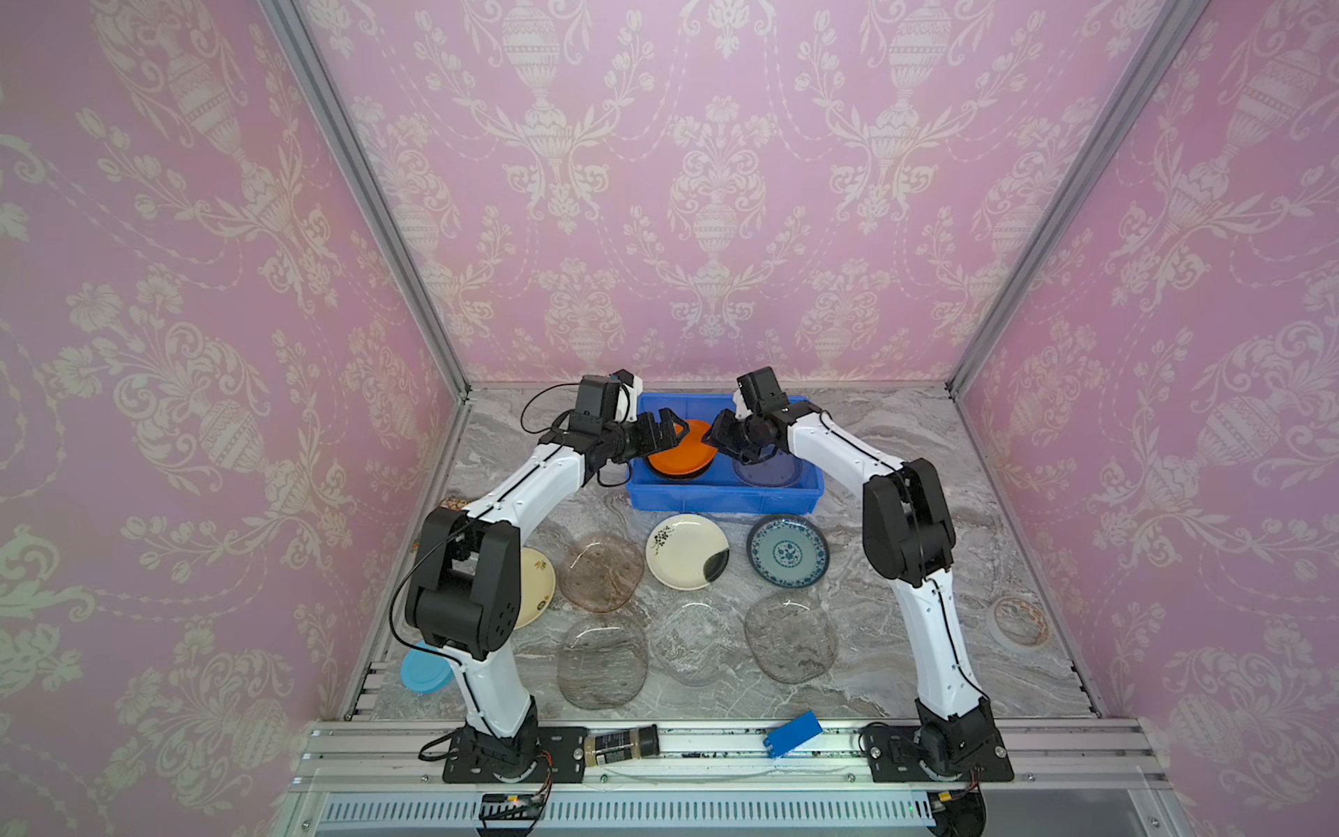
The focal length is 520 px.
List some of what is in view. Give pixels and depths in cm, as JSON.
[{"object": "black cylinder on rail", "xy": [642, 741], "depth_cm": 73.7}, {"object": "blue card on rail", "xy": [782, 739], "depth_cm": 75.0}, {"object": "brown tinted glass plate", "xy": [601, 572], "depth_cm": 94.3}, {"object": "aluminium rail frame", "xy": [695, 782], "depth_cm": 73.4}, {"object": "cream plate with black patch", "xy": [687, 551], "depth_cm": 96.0}]
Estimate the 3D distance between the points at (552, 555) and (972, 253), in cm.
98.1
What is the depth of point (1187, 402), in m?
0.704
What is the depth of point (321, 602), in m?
0.804
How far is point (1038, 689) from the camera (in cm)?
81.4
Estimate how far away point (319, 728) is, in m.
0.796
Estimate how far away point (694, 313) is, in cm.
111.6
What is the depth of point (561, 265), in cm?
102.8
